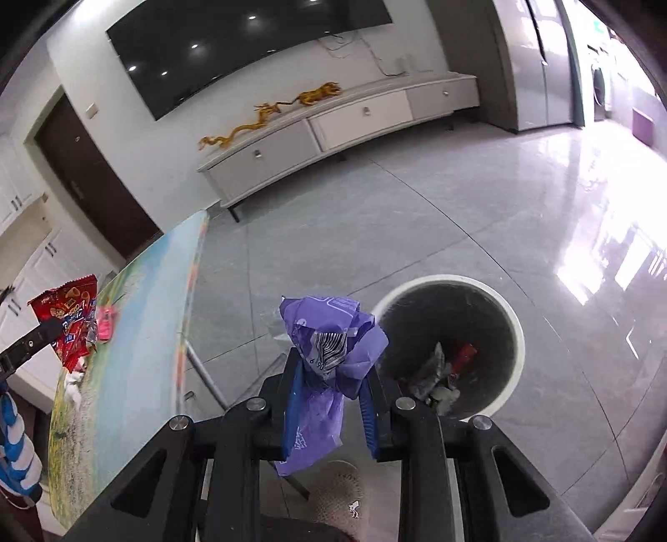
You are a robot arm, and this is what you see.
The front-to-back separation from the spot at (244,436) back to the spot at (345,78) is 112.7 centimeters.
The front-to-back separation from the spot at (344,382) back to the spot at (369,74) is 110.2 centimeters.
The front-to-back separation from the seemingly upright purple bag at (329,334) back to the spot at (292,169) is 118.8 centimeters.
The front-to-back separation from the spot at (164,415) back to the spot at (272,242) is 95.7 centimeters.
